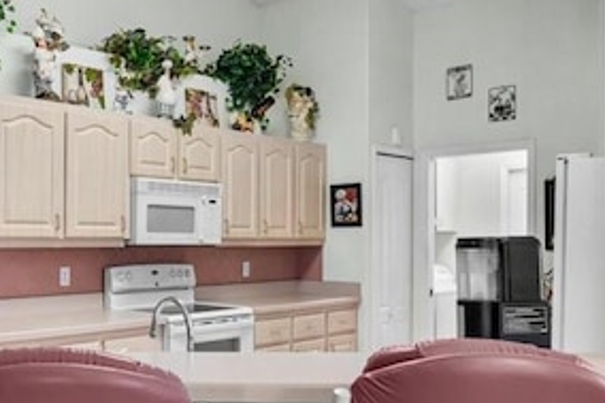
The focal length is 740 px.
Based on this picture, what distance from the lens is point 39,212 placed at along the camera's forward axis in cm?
361

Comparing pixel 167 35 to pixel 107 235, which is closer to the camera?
pixel 107 235

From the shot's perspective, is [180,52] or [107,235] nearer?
[107,235]

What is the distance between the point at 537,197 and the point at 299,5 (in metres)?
2.05

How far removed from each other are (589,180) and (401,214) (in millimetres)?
2052

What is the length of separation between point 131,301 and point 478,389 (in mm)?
3559

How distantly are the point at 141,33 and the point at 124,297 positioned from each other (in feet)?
5.17

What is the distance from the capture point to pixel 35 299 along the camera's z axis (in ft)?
13.0

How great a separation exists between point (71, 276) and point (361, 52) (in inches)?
94.2

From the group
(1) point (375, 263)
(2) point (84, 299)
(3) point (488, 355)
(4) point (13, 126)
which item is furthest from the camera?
(1) point (375, 263)

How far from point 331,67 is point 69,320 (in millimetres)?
2584

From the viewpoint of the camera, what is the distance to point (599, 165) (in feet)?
11.3

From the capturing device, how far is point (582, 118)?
4.95 m

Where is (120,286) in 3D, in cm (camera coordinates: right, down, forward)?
(-109, 51, 432)

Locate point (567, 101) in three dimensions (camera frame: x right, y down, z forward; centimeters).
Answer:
(157, -58, 501)

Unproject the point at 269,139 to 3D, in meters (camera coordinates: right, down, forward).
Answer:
(-0.24, -0.40, 5.01)

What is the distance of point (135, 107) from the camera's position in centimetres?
439

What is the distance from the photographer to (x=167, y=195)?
14.0 ft

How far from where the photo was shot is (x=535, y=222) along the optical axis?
501 cm

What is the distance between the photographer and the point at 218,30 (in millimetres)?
5255

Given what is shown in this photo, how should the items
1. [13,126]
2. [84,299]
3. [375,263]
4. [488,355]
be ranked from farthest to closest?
[375,263] → [84,299] → [13,126] → [488,355]

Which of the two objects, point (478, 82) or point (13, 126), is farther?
point (478, 82)

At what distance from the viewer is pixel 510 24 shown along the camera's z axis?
5251 mm
